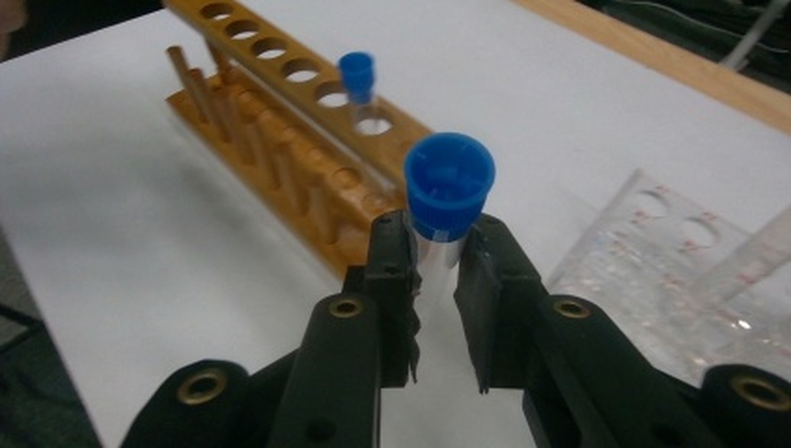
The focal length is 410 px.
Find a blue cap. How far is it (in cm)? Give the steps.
Location: (448, 165)
Endpoints: (407, 187), (489, 187)
Span in pixels = 489 - 407 = 82 px
True span ≈ 1.4 cm
Distance = focal length · true span / span in pixels = 410 · 1.4 / 82 = 7.0 cm
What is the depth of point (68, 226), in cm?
27.0
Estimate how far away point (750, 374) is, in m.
0.058
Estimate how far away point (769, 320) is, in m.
0.168
